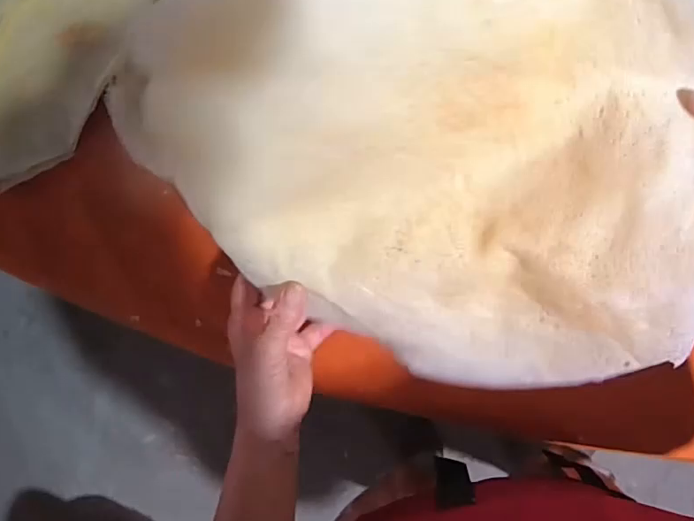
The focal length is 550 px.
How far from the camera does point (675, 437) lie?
0.421m

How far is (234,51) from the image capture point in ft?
0.744

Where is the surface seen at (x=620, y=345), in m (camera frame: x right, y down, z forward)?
(0.168, 0.057, 0.306)

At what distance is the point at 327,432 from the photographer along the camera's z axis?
1.156m

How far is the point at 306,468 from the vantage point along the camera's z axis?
48.18 inches

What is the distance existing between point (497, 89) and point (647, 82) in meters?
0.089

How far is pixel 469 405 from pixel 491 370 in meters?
0.077

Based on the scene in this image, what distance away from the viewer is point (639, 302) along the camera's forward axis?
0.276 meters

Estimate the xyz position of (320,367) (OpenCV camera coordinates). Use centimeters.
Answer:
(-2.4, 9.2, 46.6)

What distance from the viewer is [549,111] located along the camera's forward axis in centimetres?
27.7

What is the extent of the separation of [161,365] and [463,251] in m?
0.953

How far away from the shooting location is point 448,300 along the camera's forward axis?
329mm

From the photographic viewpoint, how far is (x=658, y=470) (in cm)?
99.2

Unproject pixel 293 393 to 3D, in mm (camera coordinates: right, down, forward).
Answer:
(-39, 94, 375)

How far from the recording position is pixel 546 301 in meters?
0.310
